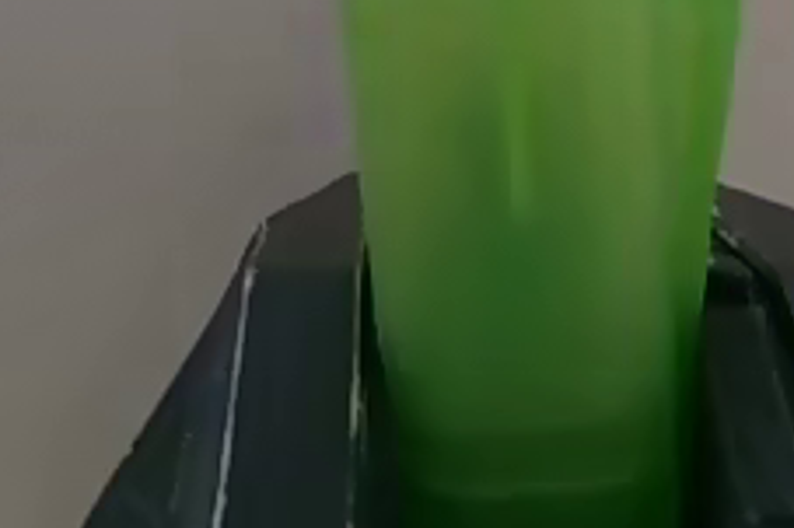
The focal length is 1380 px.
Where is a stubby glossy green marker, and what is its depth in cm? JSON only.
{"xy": [543, 36], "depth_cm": 6.3}
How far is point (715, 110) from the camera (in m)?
0.068
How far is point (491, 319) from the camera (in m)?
0.066
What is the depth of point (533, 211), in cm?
6.4
